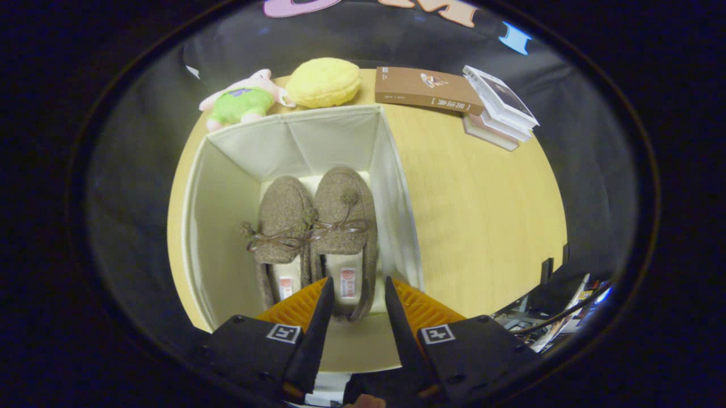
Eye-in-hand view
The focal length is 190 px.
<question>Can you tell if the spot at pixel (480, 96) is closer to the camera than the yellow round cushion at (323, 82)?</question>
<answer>No</answer>
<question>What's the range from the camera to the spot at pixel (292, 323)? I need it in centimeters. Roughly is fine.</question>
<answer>Roughly 8 centimeters</answer>
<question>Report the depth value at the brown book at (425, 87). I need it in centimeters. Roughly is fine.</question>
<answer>Roughly 33 centimeters</answer>
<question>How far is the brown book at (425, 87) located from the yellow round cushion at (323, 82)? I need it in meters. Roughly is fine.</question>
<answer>Roughly 0.24 meters</answer>
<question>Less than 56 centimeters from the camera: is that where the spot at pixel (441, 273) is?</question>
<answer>Yes</answer>
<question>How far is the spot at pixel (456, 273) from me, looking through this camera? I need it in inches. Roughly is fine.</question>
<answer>Roughly 12 inches</answer>
